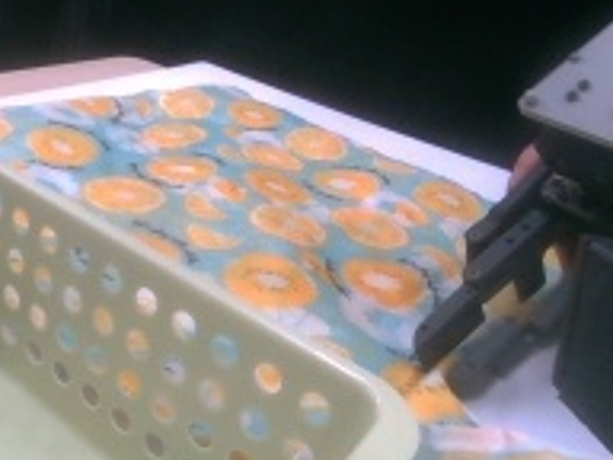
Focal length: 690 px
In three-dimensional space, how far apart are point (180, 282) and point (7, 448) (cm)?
9.2
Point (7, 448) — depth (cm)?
22.4
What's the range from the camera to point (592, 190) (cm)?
32.3
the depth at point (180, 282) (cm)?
20.0
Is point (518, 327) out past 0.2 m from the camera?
yes
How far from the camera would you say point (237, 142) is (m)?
0.523
